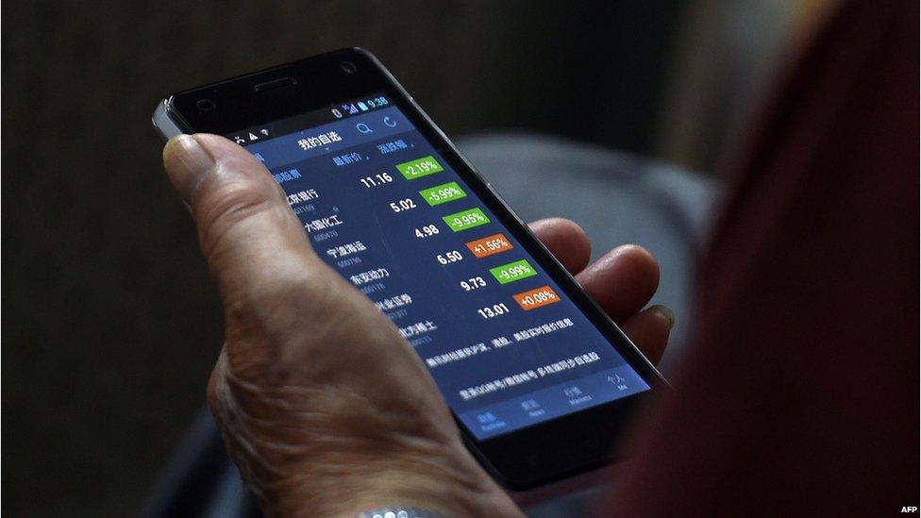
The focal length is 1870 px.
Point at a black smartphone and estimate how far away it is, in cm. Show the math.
Location: (437, 260)
Edges: (256, 72), (611, 449)
Size in pixels = sqrt((611 - 256)**2 + (449 - 72)**2) = 518 px
Real size ~ 12.3 cm
Depth = focal length * real size / size in pixels = 1870 * 12.3 / 518 = 44.4 cm
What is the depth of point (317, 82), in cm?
46.6
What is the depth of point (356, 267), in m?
0.43
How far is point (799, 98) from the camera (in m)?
0.29
